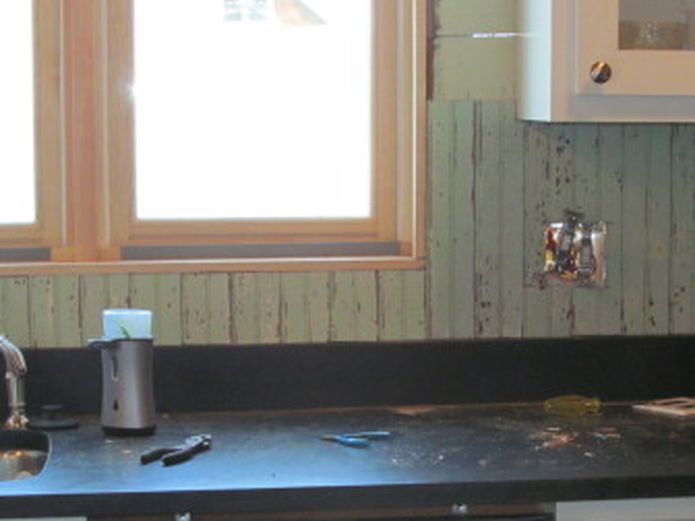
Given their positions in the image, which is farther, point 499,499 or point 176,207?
point 176,207

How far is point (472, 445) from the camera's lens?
2650 mm

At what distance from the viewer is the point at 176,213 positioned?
311 centimetres

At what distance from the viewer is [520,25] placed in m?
3.03

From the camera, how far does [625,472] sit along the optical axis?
7.88 ft

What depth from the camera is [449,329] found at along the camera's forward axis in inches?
122

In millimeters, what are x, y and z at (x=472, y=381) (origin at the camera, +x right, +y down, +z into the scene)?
(231, 224, 3073)

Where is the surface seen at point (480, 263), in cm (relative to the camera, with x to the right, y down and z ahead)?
(25, 1, 309)

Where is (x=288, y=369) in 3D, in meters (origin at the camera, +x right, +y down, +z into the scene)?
(-0.11, 0.20, 3.03)

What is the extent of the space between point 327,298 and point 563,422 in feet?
1.63

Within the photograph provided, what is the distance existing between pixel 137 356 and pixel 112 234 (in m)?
0.39

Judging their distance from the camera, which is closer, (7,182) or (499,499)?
(499,499)

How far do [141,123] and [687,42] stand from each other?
100cm

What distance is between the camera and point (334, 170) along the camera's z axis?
10.3ft

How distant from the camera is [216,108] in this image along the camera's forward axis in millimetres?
3099

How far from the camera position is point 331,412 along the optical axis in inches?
119

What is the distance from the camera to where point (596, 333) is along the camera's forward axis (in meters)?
3.12

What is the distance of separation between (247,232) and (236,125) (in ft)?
0.66

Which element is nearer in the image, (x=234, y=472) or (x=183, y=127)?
(x=234, y=472)

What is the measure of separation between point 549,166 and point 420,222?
0.86ft

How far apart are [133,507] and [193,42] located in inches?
43.2
